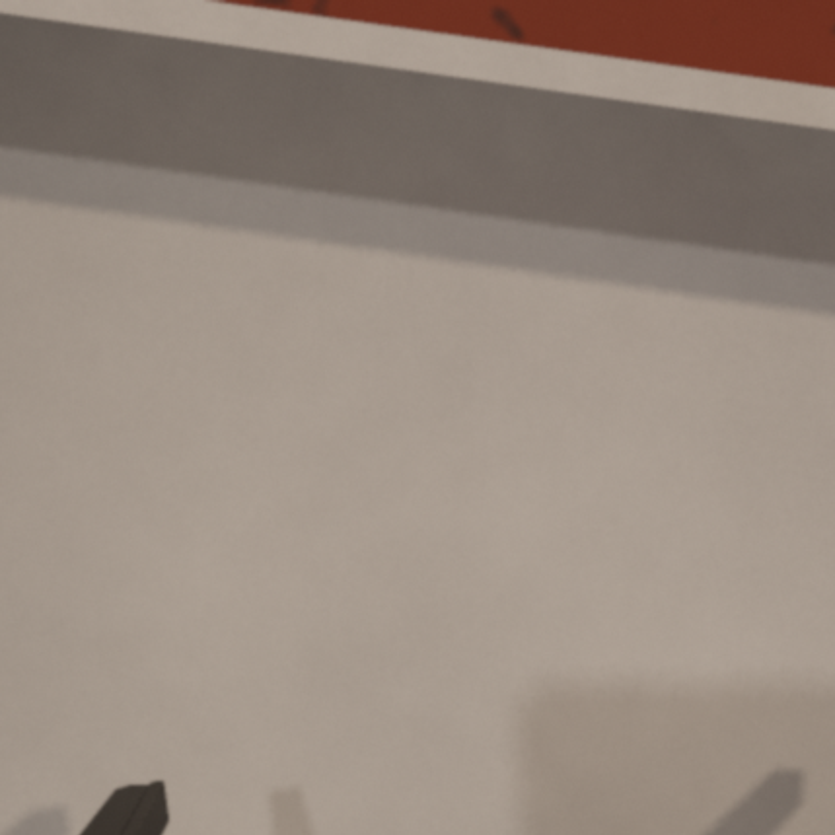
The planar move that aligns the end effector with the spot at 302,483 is 43mm to the left and 20mm up.
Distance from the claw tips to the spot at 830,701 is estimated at 58mm.
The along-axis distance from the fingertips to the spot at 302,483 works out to 49mm.
